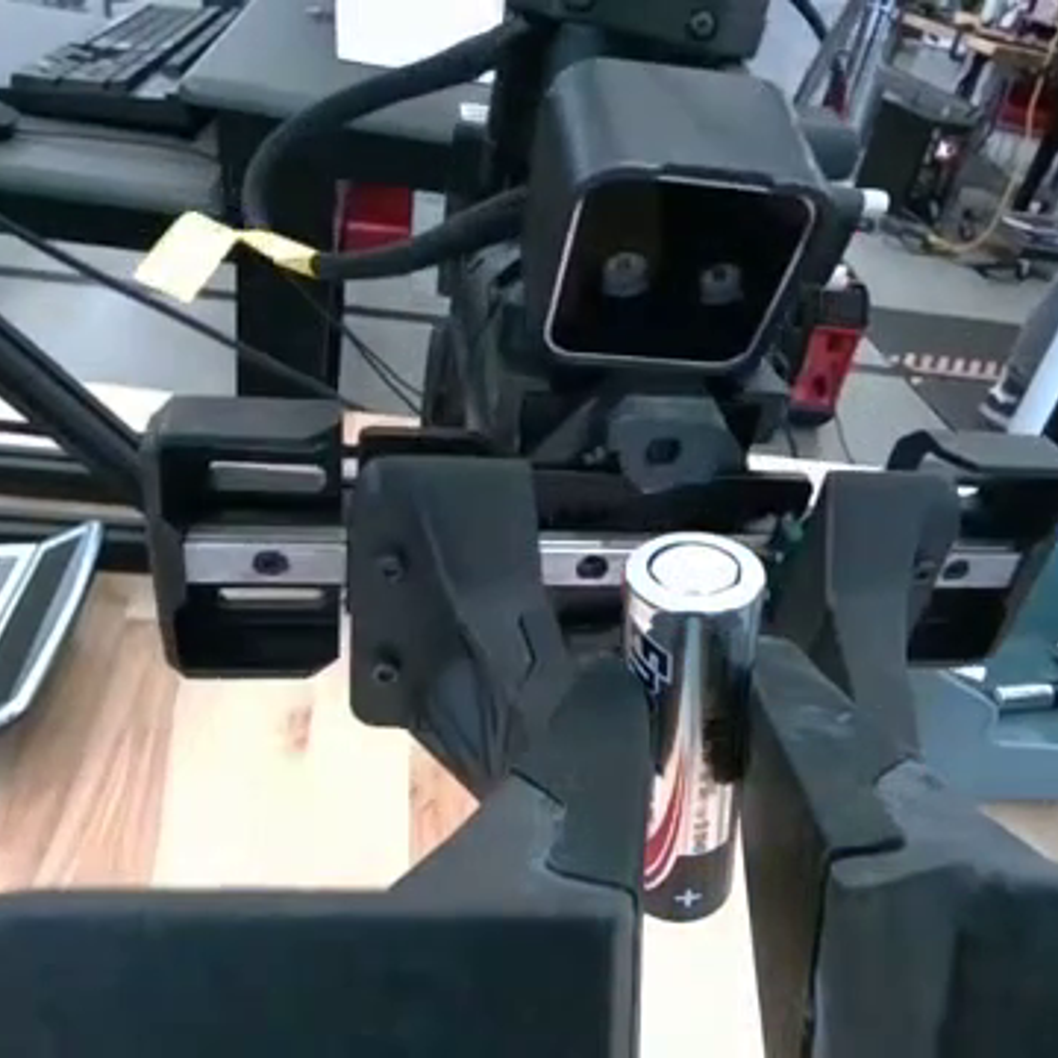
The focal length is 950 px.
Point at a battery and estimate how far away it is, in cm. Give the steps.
Position in the image: (697, 571)
Endpoints: (695, 533), (695, 918)
Size in pixels = 918 - 533 = 385 px
Real size ≈ 4.3 cm
Depth = focal length × real size / size in pixels = 950 × 4.3 / 385 = 10.6 cm
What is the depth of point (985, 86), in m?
4.384
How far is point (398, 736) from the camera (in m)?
0.411
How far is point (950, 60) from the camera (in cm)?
469.4
